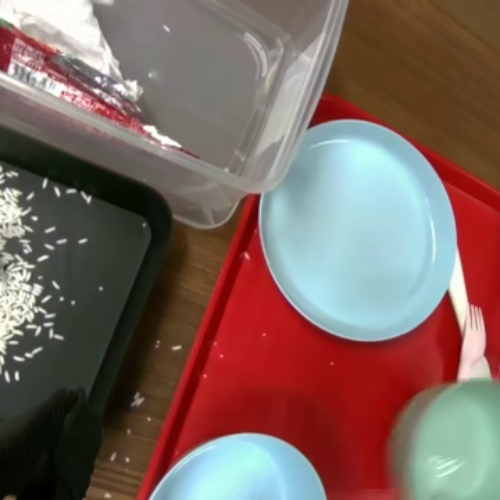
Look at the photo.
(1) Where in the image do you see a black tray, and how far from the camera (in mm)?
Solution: <78, 250>, 300 mm
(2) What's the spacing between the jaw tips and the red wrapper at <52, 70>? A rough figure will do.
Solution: 279 mm
